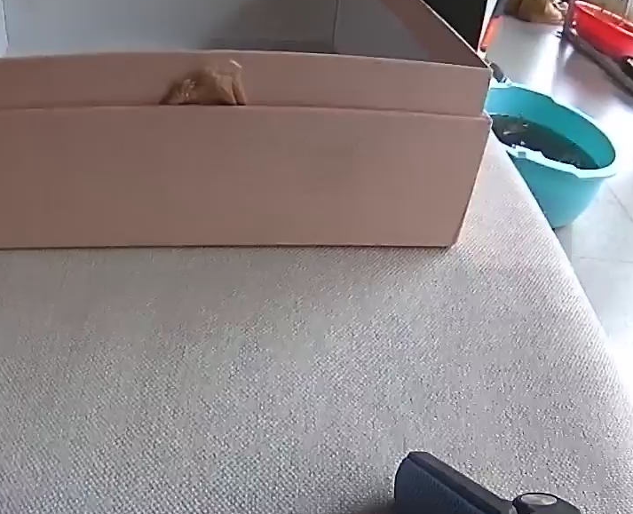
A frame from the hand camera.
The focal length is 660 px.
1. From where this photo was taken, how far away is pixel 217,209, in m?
0.207
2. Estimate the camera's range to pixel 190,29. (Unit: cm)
35.0
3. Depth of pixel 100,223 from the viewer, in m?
0.201
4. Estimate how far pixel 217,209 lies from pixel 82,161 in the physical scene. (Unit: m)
0.045
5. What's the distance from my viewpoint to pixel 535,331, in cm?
20.7
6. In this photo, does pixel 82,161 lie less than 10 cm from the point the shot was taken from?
No
